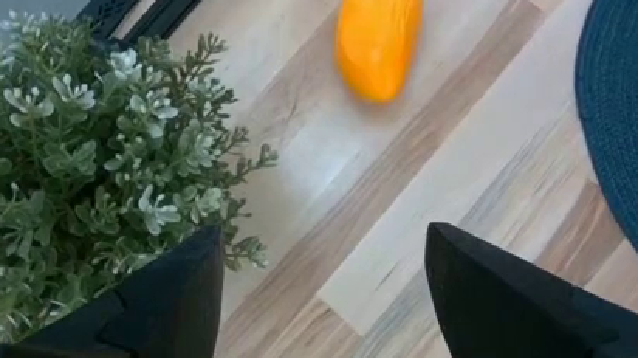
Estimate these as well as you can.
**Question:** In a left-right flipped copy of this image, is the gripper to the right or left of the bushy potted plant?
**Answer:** Left.

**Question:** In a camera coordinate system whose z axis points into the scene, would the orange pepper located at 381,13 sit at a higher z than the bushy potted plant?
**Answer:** Yes.

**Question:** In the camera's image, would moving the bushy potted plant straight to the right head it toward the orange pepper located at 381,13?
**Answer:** Yes.

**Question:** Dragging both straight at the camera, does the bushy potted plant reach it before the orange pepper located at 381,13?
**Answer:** Yes.

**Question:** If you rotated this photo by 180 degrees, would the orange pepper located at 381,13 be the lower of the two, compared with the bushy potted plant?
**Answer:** Yes.

